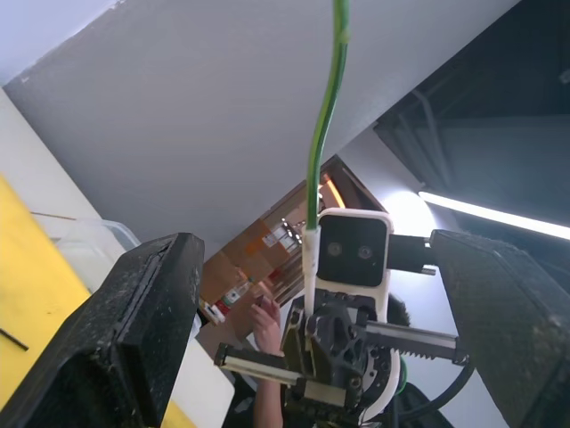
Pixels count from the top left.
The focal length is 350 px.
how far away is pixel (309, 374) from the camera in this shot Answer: Around 15.4 centimeters.
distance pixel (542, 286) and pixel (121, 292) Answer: Around 8.1 centimeters.
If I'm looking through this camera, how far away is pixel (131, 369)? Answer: Around 6.0 centimeters.
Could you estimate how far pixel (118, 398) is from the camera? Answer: Around 6.0 centimeters.
